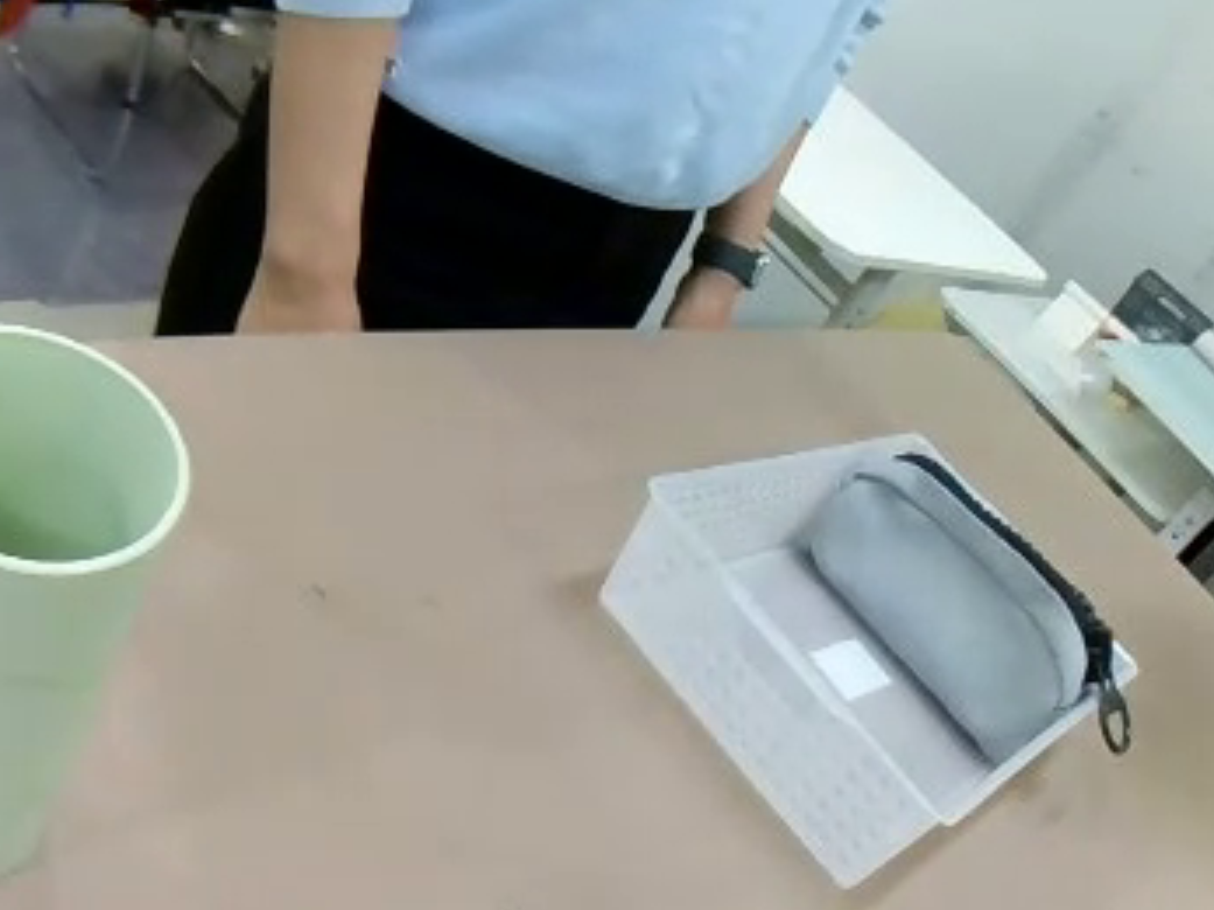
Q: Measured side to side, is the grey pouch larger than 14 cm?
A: no
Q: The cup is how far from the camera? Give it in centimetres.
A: 31.6
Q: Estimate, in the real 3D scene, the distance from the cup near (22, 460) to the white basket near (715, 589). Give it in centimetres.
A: 32.6
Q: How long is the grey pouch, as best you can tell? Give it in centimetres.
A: 18.7
